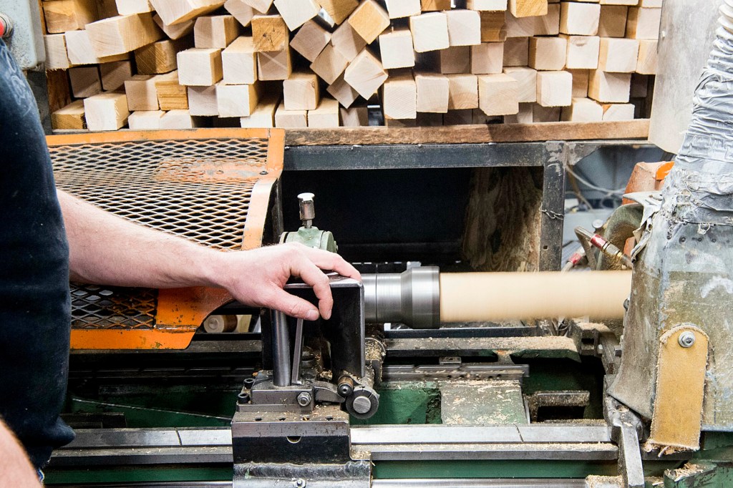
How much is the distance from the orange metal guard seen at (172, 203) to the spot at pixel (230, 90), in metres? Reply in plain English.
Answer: 0.30 m
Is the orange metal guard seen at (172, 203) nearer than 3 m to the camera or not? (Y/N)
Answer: Y.
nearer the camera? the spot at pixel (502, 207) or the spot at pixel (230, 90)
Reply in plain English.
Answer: The closer one is the spot at pixel (230, 90).
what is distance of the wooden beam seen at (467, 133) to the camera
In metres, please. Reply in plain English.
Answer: 1.54 m from the camera.
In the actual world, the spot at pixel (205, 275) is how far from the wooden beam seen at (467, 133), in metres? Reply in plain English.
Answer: Somewhere around 0.60 m.
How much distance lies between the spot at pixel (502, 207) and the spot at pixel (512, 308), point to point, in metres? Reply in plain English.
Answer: It comes to 0.77 m.
